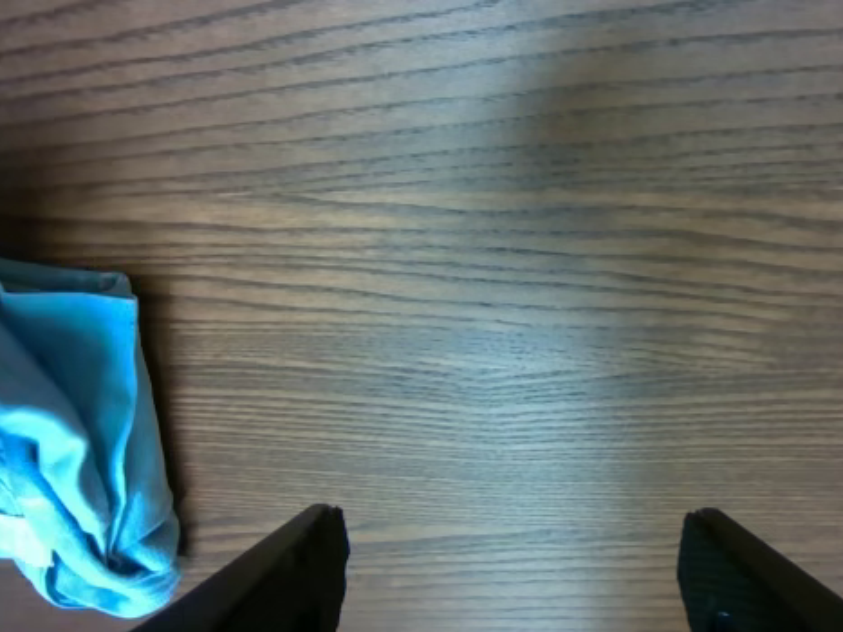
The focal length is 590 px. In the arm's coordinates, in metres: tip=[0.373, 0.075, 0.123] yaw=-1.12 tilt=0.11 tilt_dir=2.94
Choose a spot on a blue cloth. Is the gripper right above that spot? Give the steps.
Blue cloth: pixel (53, 479)
Where the gripper would land: (537, 242)
Gap right in the image ≈ -0.179 m
Gap up in the image ≈ -0.083 m
Image right, in the arm's axes = (cos(yaw), sin(yaw)) = (cos(-1.12), sin(-1.12)) = (0.436, -0.900)
Image up, in the arm's axes = (-sin(yaw), cos(yaw)) = (0.900, 0.436)
Move = gap right × image right + gap up × image up = -0.179 × (0.436, -0.900) + (-0.083) × (0.900, 0.436) = (-0.153, 0.125) m
Target = tip + move = (0.373, 0.075) + (-0.153, 0.125) = (0.220, 0.200) m
Length of the move = √((-0.153)² + 0.125²) = 0.198 m
Lined up (within 0.02 m)? 0.198 ≥ 0.02, so no
